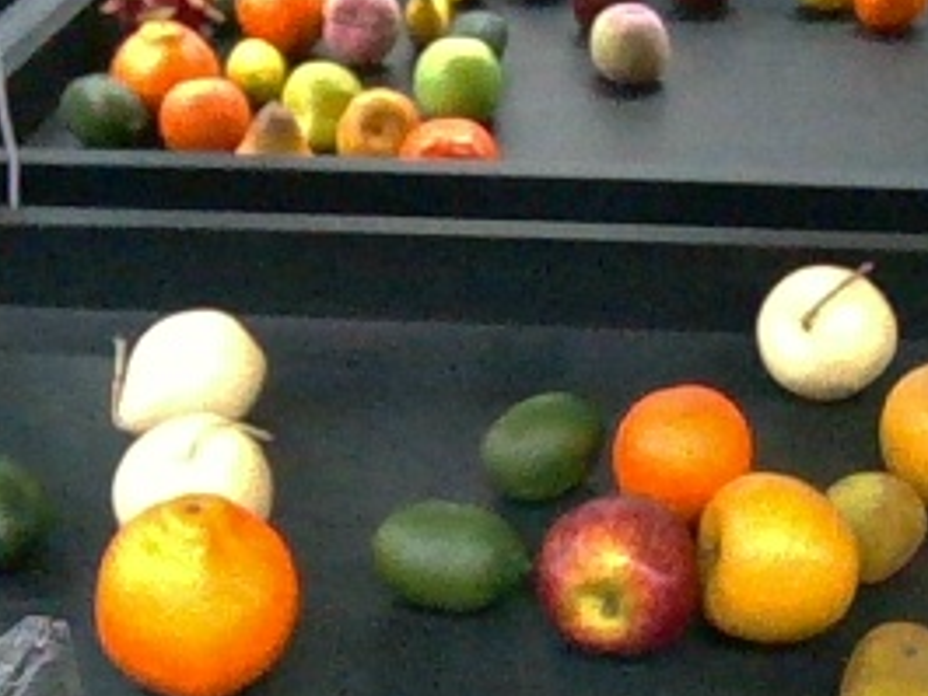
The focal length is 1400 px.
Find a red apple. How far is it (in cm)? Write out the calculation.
Pixel: (614, 564)
Endpoints: (537, 575), (698, 575)
Size in the image = 698 - 537 = 161 px
Physical size: about 7.9 cm
Distance from the camera = focal length * physical size / size in the image = 1400 * 7.9 / 161 = 68.7 cm
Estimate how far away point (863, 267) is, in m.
0.911
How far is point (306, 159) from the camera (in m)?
1.089
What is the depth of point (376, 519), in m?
0.802
